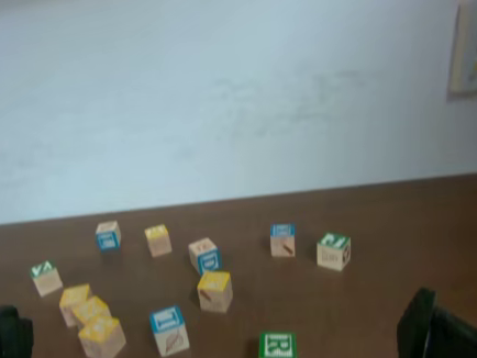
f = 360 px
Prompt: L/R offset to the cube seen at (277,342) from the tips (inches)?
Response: right 2.7 in

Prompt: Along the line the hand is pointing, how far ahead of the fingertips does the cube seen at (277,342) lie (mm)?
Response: about 153 mm

